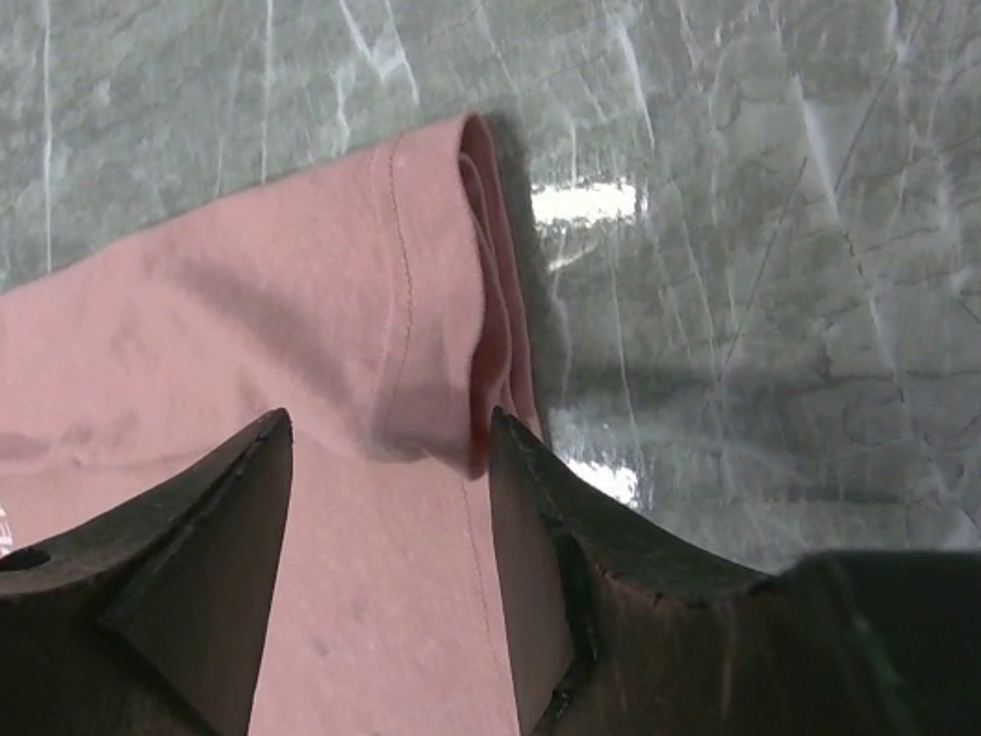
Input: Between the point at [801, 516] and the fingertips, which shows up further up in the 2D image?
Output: The fingertips.
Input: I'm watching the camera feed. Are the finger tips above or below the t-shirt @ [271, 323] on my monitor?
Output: Below.
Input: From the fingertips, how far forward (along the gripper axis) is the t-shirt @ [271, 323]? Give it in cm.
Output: ~4.5 cm.
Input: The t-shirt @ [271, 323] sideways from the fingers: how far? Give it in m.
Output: Left: 0.032 m.
